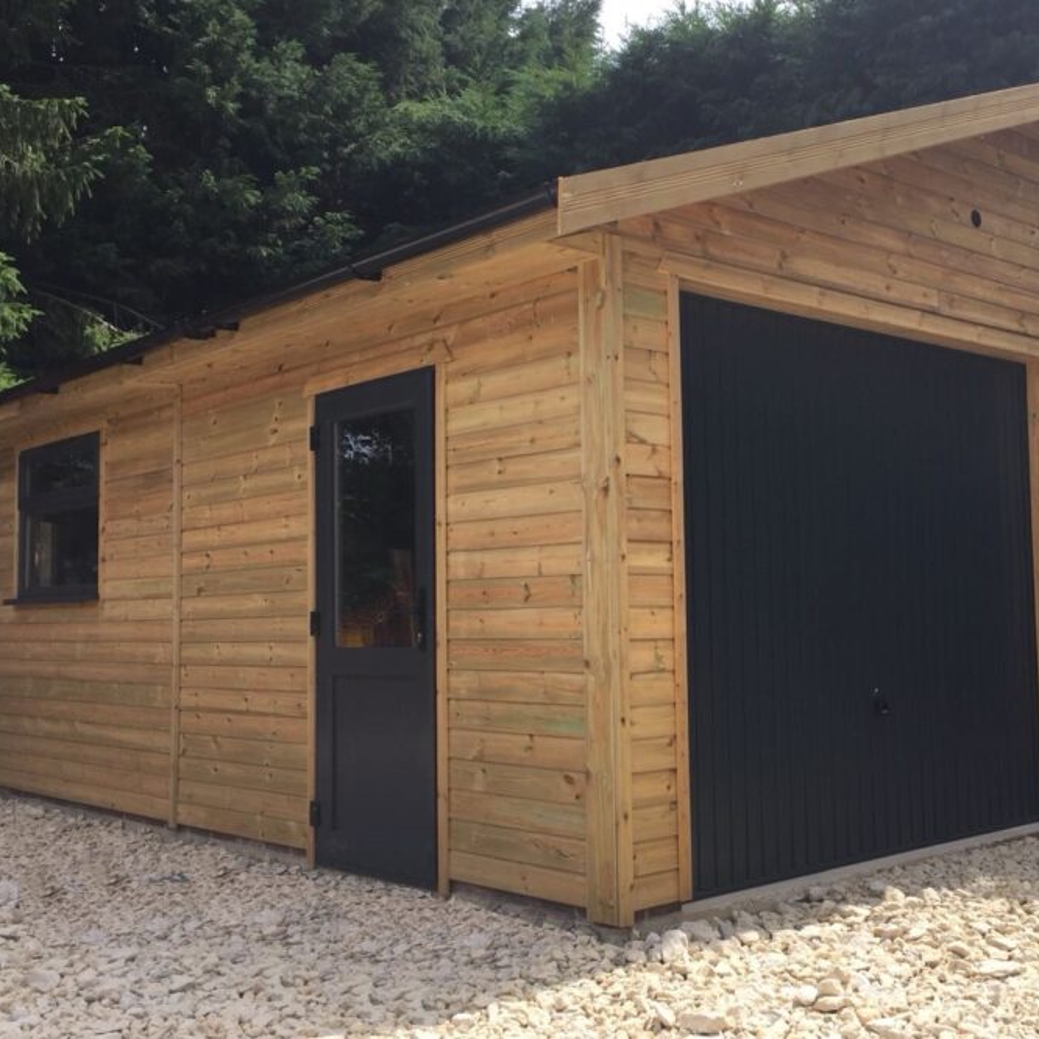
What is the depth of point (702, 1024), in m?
3.662
